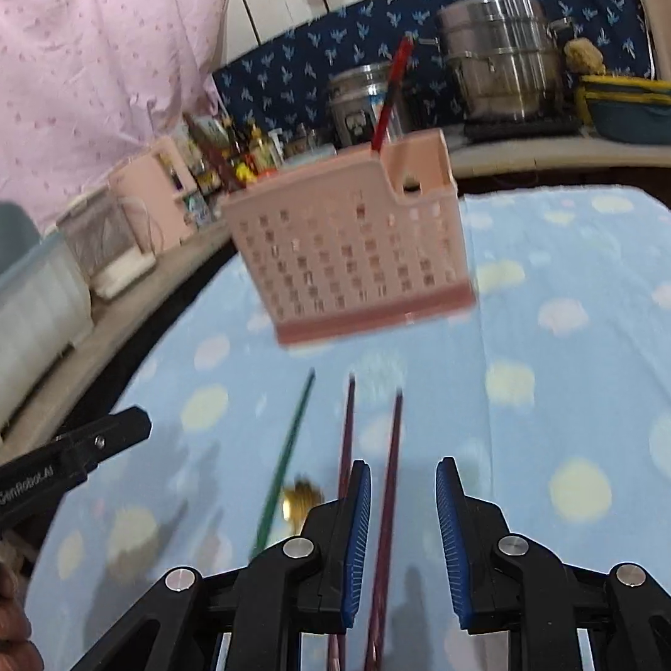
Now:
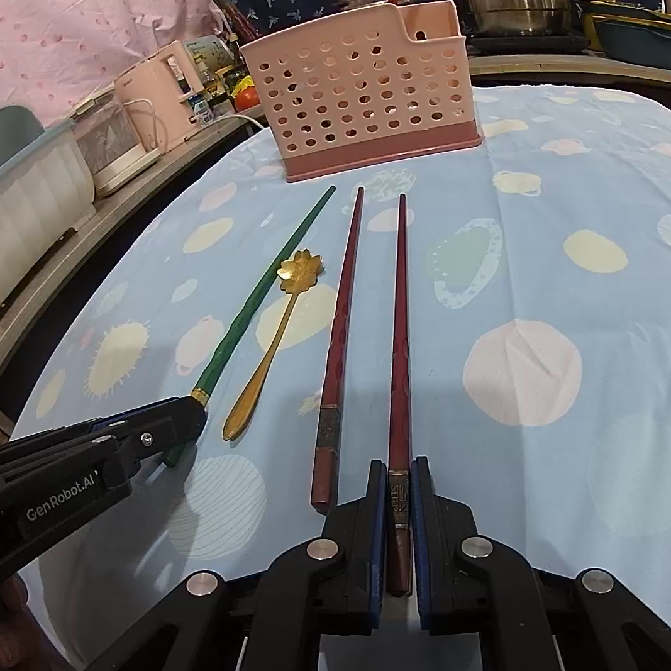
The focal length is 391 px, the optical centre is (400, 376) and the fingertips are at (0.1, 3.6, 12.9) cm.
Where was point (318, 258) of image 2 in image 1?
[314, 491]
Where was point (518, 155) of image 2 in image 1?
[512, 333]
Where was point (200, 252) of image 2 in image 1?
[199, 433]
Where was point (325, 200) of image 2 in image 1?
[317, 390]
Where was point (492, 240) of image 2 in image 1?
[481, 480]
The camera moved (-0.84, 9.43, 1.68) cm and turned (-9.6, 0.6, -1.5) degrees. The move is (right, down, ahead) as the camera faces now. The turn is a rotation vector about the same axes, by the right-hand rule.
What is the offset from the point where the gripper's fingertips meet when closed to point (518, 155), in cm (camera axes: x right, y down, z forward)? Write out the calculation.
In image 1: (512, 333)
Lens distortion: too large to triangulate
Depth by eye ≈ 26.0 cm
Right of the camera ≈ 9.2 cm
Down from the camera ≈ -17.3 cm
From the fingertips = (right, down, depth) - fingertips = (9.2, -17.3, 26.0) - (0.1, 3.6, 12.9) = (9.1, -20.9, 13.1) cm
Would closing now pinch that exact spot? no
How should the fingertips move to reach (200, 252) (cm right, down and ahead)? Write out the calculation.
In image 1: (199, 433)
Lens distortion: too large to triangulate
Depth by eye ≈ 27.6 cm
Right of the camera ≈ -16.2 cm
Down from the camera ≈ -10.1 cm
From the fingertips = (right, down, depth) - fingertips = (-16.2, -10.1, 27.6) - (0.1, 3.6, 12.9) = (-16.3, -13.7, 14.7) cm
Would closing now pinch that exact spot? no
